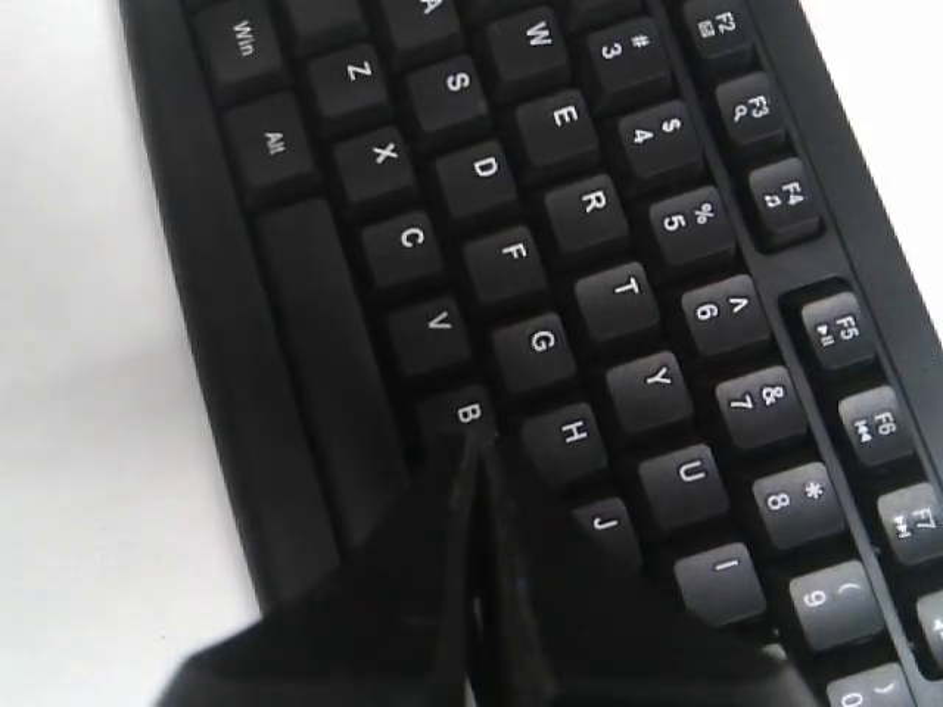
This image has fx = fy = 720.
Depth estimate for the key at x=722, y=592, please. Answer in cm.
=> Maybe 13.7 cm.
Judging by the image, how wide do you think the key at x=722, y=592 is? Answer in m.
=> Something like 0.014 m.
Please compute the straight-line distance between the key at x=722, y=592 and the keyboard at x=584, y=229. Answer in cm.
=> That's roughly 7.4 cm.
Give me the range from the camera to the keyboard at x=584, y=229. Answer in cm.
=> It's roughly 14.8 cm from the lens.
